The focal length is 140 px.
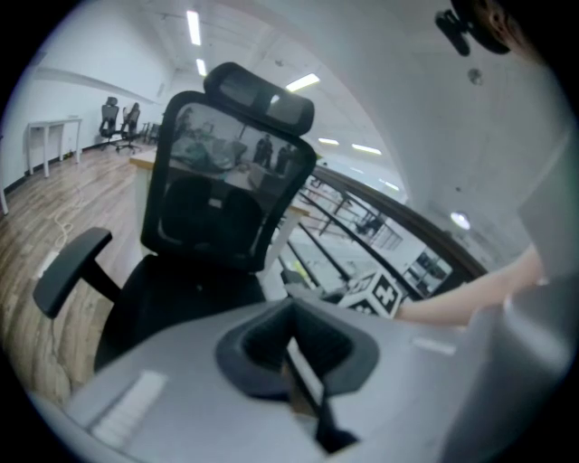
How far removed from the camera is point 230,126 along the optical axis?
324mm

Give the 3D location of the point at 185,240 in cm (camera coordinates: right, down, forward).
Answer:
(-34.5, 2.6, 38.0)

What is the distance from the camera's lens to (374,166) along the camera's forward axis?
443.2cm

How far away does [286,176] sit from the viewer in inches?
17.62

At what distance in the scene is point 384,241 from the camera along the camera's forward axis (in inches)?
174.65

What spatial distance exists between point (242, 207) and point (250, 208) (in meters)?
0.02

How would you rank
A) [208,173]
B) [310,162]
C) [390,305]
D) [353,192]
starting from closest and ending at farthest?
[390,305] → [208,173] → [310,162] → [353,192]

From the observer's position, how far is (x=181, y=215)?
345mm

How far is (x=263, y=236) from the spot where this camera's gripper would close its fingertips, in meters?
0.38

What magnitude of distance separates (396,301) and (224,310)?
45.7 cm

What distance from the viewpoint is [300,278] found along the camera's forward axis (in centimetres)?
40.1

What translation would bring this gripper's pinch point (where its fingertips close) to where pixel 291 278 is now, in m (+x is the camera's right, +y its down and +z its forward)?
(-0.005, 0.082, 0.277)

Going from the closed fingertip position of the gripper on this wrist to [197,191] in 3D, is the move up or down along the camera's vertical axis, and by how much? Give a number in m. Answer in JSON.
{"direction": "up", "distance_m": 0.174}

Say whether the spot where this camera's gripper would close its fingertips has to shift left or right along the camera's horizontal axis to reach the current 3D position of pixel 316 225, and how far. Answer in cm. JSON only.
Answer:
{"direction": "right", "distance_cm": 48.1}

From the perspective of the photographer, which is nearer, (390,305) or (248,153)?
(390,305)

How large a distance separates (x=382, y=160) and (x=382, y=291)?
5.59 meters

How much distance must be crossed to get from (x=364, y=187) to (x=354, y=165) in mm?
5470

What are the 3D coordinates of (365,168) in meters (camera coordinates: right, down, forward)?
(2.956, -2.511, 4.669)

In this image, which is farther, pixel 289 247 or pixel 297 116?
pixel 289 247

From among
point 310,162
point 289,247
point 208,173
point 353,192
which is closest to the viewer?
point 208,173

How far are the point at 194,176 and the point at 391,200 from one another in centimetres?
71.1

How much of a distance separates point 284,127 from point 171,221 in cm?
45.9

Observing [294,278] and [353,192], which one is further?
[353,192]

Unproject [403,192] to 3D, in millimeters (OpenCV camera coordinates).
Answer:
(3911, -1401, 3845)

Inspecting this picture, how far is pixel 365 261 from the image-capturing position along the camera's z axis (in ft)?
10.00

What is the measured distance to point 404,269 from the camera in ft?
14.84

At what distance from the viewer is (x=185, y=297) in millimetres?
336
